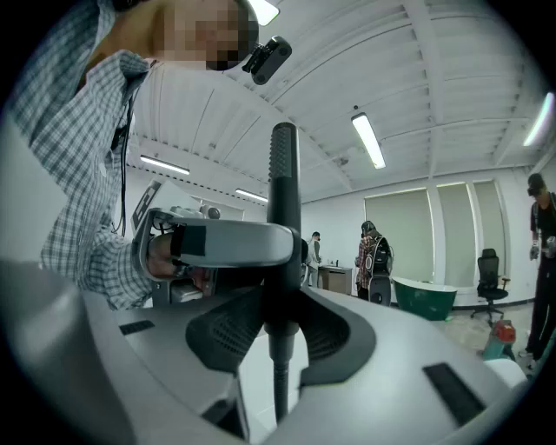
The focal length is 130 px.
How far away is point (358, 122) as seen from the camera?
4.046ft

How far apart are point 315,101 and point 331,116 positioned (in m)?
0.365

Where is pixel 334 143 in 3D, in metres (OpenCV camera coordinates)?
(1.048, -1.448, 2.154)

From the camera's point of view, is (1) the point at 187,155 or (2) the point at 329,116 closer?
(2) the point at 329,116

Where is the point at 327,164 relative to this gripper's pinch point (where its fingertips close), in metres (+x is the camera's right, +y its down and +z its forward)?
(1.022, -1.242, 2.462)

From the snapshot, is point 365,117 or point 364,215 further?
point 364,215

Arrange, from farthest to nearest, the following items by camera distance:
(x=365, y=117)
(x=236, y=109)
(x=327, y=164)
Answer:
(x=327, y=164) → (x=236, y=109) → (x=365, y=117)

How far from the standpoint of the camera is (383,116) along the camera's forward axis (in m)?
1.305

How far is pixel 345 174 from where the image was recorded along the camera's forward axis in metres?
3.060

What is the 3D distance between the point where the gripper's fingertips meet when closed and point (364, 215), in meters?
3.840

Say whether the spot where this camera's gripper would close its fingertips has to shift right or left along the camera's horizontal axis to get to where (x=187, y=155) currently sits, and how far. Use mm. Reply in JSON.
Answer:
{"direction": "left", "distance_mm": 2241}

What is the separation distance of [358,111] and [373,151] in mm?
643

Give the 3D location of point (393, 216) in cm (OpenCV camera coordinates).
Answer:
(283.8, -9.2, 263.1)

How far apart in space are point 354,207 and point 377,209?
632mm

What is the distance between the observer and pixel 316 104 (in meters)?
1.449

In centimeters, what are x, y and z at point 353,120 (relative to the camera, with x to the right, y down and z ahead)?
(89.5, -121.6, 123.1)

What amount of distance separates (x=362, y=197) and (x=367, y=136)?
226.4 centimetres

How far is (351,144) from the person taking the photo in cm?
208.2

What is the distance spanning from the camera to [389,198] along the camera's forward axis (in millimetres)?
2762

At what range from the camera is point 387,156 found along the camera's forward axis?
6.799 feet

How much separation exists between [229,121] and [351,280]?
4.364m

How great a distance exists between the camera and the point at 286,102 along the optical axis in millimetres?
1481

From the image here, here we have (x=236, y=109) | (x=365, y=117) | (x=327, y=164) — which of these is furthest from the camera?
(x=327, y=164)

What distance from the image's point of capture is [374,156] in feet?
5.597

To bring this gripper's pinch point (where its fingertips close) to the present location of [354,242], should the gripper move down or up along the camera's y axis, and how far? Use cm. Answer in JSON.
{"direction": "down", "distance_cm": 55.3}

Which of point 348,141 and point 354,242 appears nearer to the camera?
point 348,141

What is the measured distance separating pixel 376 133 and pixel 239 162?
2.950 meters
